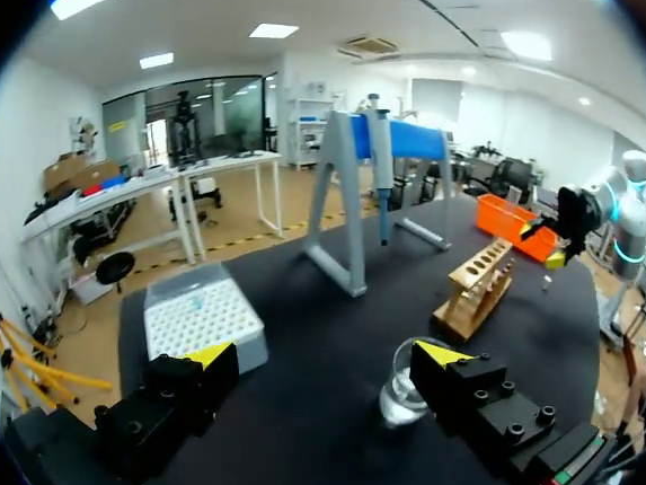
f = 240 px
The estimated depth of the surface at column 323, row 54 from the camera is 4.0 meters.
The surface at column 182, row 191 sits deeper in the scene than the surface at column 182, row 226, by 1.2 meters.
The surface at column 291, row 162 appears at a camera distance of 4.8 meters.
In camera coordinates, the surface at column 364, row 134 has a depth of 0.3 meters.
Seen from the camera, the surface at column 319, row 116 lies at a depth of 4.5 meters.
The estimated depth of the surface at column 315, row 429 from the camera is 0.2 meters.
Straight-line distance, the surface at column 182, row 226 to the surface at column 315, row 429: 1.8 meters.
